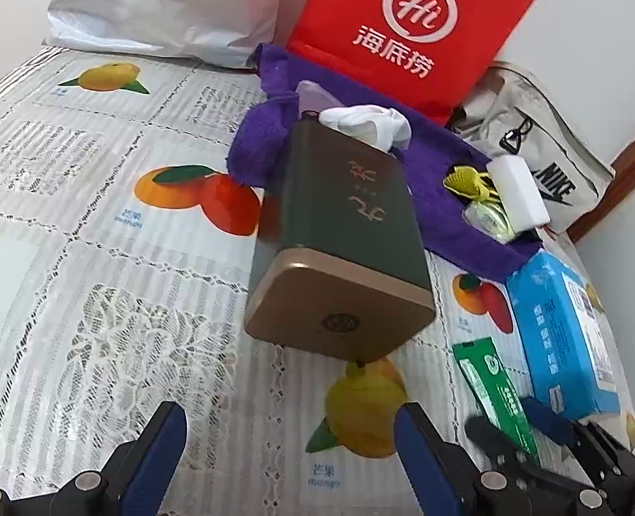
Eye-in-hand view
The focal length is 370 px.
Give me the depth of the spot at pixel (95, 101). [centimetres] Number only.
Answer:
24.0
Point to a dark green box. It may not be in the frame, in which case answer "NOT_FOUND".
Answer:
(344, 246)
